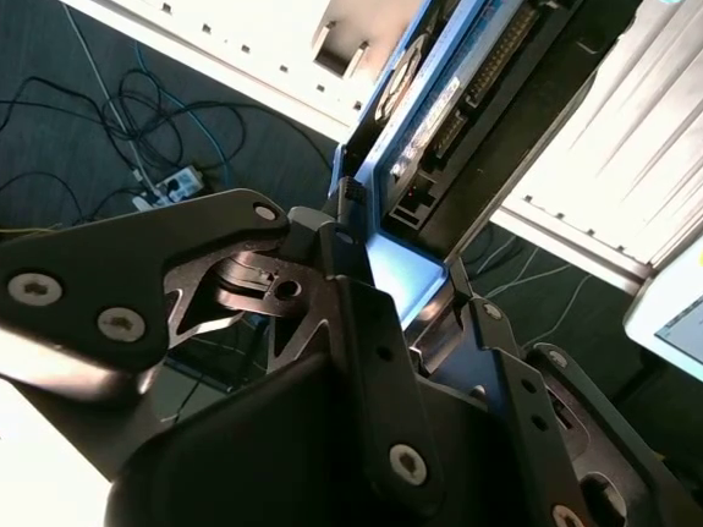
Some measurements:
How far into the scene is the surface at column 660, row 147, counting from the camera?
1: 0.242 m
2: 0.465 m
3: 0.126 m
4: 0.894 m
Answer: 2: 0.465 m
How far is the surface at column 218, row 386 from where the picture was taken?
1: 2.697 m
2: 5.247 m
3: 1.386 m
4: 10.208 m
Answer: 3: 1.386 m
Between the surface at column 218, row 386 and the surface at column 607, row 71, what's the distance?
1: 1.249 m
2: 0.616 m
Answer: 1: 1.249 m
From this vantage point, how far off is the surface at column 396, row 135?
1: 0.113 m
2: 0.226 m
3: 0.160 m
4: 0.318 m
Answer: 3: 0.160 m
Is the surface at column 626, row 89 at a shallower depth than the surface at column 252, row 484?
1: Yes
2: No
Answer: 2: No
